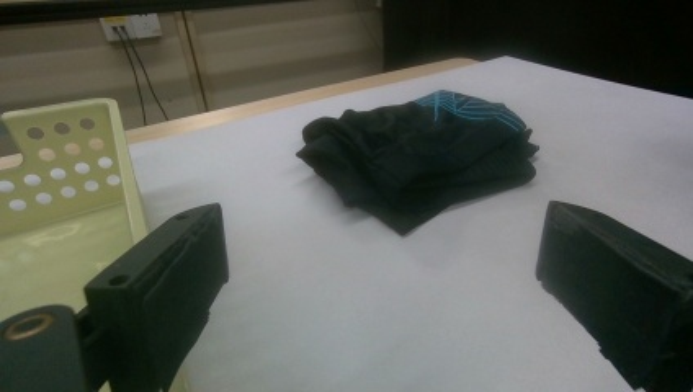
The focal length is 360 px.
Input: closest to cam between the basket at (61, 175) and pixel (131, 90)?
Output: basket at (61, 175)
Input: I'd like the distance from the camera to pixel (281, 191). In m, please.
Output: 0.302
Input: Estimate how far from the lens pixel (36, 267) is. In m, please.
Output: 0.233
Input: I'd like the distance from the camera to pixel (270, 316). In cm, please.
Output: 20.1
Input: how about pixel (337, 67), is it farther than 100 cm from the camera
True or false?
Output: true
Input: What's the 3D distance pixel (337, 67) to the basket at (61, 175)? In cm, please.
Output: 161.3
